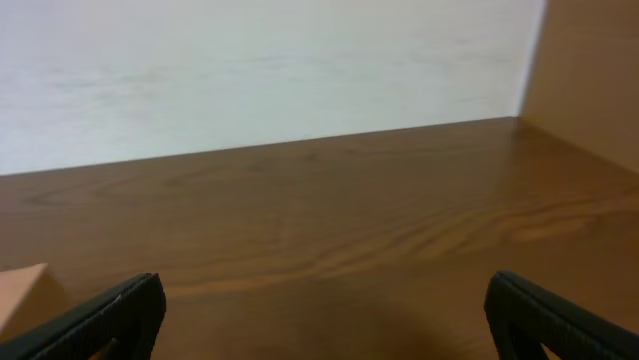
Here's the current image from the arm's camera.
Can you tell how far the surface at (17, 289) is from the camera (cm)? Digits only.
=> 20
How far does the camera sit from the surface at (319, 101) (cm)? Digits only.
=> 61
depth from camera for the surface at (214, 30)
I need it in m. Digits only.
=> 0.51
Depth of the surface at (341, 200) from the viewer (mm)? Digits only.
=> 451
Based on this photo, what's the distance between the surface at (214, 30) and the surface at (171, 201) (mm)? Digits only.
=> 276
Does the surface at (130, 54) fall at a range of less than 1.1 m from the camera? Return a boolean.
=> true
